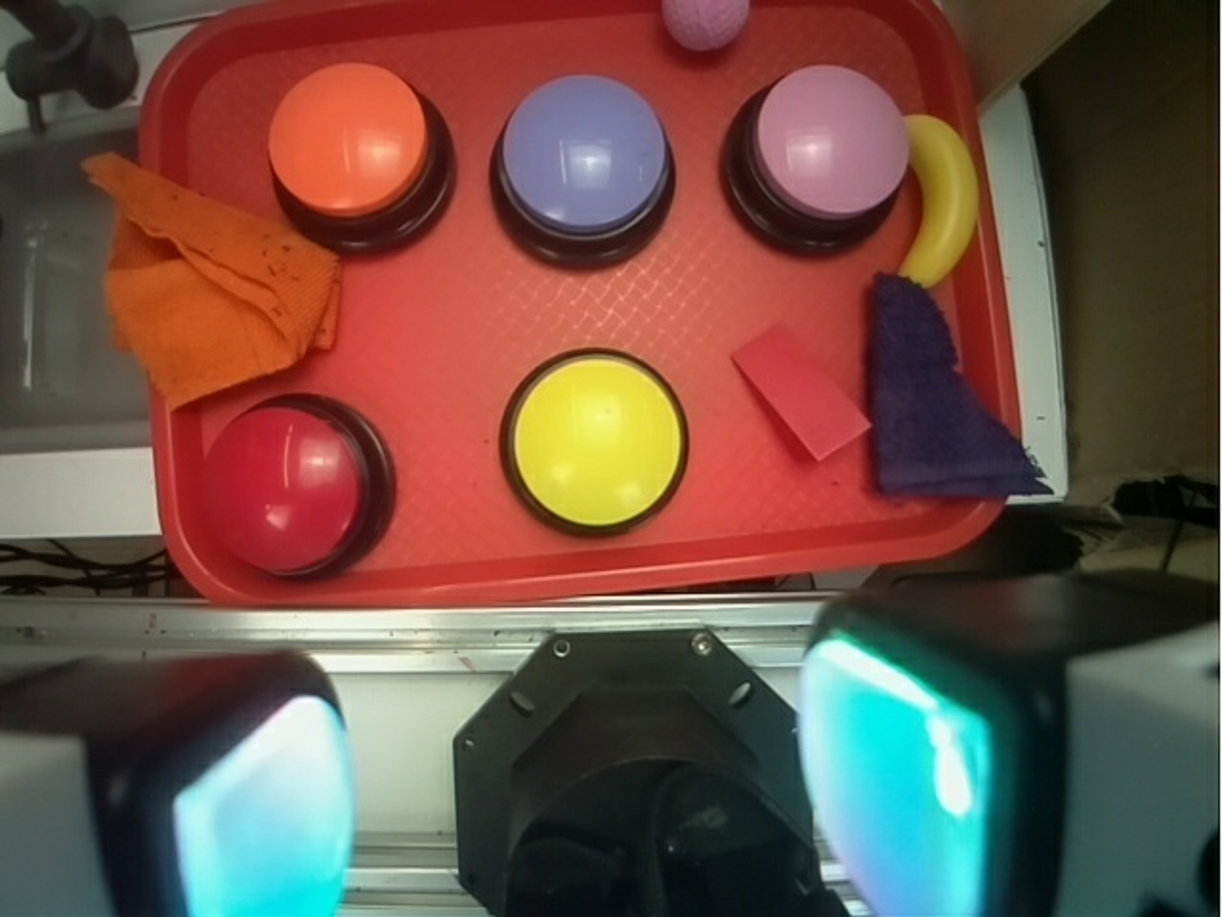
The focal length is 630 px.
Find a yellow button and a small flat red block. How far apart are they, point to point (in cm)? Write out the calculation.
Yellow button: at (592, 438), depth ≈ 27.1 cm
Small flat red block: at (802, 388), depth ≈ 29.3 cm
Difference across the image ≈ 10.2 cm
Depth difference = 29.3 − 27.1 = 2.2 cm
Straight-line distance = √(difference across the image² + depth difference²) = √(10.2² + 2.2²) = 10.4 cm
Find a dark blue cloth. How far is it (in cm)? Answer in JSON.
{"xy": [938, 396], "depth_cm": 28.9}
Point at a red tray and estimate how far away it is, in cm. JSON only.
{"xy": [478, 308], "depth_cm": 30.9}
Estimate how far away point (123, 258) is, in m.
0.288
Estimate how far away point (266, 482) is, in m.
0.276
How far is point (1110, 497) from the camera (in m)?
0.291
